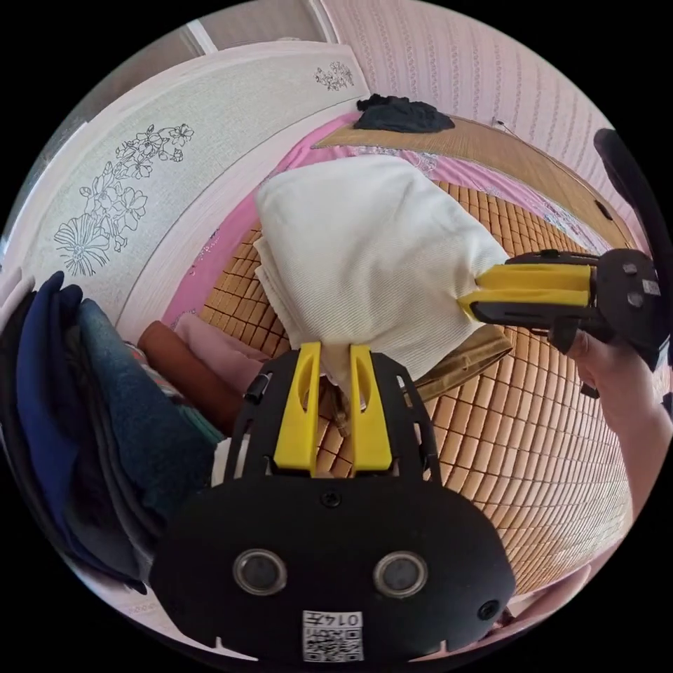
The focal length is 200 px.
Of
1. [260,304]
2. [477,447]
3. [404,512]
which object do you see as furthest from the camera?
[260,304]

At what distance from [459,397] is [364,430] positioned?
0.769ft

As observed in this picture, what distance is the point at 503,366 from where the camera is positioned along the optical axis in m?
0.23

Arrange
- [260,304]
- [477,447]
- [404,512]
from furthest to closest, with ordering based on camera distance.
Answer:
[260,304], [477,447], [404,512]

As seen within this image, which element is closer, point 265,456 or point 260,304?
point 265,456

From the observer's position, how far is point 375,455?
62mm

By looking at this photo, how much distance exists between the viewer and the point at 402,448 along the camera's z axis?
0.06 metres

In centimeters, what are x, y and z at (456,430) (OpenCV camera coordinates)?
(16.1, 11.9, 22.6)

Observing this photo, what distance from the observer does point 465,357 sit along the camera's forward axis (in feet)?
0.71

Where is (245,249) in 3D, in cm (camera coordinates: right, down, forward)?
(-21.0, -21.1, 39.0)

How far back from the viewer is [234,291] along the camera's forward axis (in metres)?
0.36

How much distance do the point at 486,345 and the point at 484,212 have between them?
0.35m

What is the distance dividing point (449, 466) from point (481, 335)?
183 millimetres

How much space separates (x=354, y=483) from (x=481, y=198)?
0.60m

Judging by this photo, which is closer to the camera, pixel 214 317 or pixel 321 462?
pixel 321 462

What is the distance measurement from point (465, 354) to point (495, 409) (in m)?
0.10

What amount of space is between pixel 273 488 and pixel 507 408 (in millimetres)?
321

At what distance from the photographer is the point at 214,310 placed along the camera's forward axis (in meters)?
0.36

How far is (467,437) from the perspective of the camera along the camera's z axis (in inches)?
8.65

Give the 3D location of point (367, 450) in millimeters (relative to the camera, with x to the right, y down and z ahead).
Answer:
(11, 38, 64)

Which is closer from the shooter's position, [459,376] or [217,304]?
[459,376]

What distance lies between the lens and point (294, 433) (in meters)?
0.07

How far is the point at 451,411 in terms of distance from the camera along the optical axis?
235 millimetres
